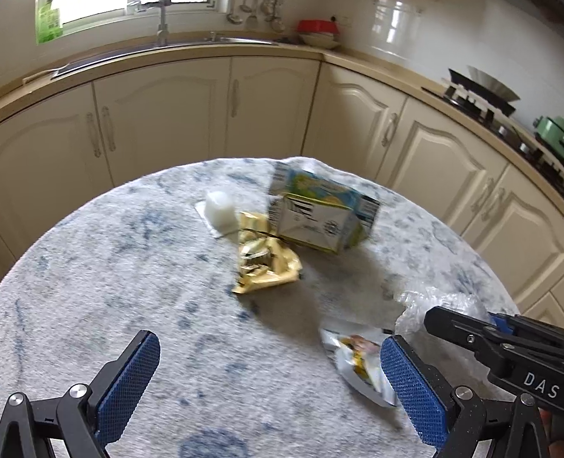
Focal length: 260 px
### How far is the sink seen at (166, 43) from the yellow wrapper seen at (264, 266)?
That's roughly 114.9 cm.

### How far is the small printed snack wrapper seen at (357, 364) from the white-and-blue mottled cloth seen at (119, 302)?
That's roughly 16.7 cm.

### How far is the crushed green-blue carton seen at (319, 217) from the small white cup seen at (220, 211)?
That's roughly 8.1 cm.

